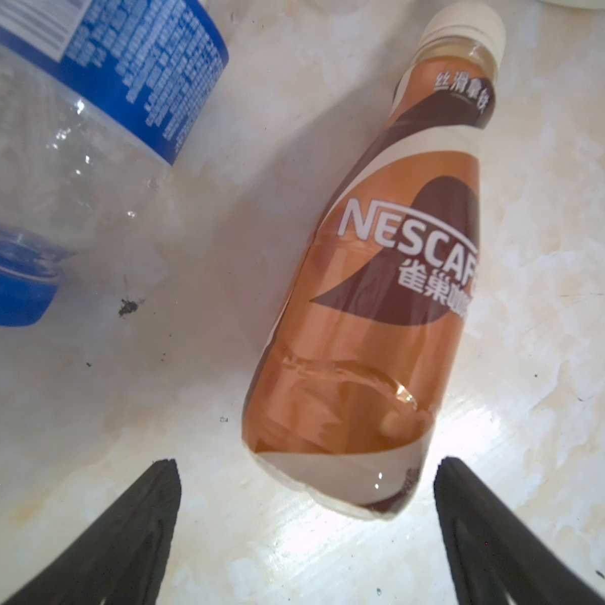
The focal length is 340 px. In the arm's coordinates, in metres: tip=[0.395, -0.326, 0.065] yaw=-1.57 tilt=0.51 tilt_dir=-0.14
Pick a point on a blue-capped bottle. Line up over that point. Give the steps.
Blue-capped bottle: pixel (68, 106)
Going straight down, the gripper lands at: (301, 483)
Error right in the image ≈ -0.062 m
Error up in the image ≈ 0.096 m
Image right, in the arm's axes = (cos(yaw), sin(yaw)) = (cos(-1.57), sin(-1.57)) = (0.001, -1.000)
Image up, in the arm's axes = (-sin(yaw), cos(yaw)) = (1.000, 0.001)
Move = error right × image right + error up × image up = -0.062 × (0.001, -1.000) + 0.096 × (1.000, 0.001) = (0.096, 0.062) m
Target = tip + move = (0.395, -0.326) + (0.096, 0.062) = (0.491, -0.264) m
Distance to move = √(0.096² + 0.062²) = 0.114 m
Already lined up (within 0.02 m)? 0.114 ≥ 0.02, so no
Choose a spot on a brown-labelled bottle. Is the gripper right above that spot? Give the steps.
Brown-labelled bottle: pixel (347, 387)
Going straight down, the gripper lands at: (301, 483)
Error right in the image ≈ 0.011 m
Error up in the image ≈ 0.026 m
Image right, in the arm's axes = (cos(yaw), sin(yaw)) = (cos(-1.57), sin(-1.57)) = (0.001, -1.000)
Image up, in the arm's axes = (-sin(yaw), cos(yaw)) = (1.000, 0.001)
Move = error right × image right + error up × image up = 0.011 × (0.001, -1.000) + 0.026 × (1.000, 0.001) = (0.026, -0.011) m
Target = tip + move = (0.395, -0.326) + (0.026, -0.011) = (0.421, -0.337) m
Distance to move = √(0.026² + (-0.011)²) = 0.028 m
Lined up (within 0.02 m)? 0.028 ≥ 0.02, so no
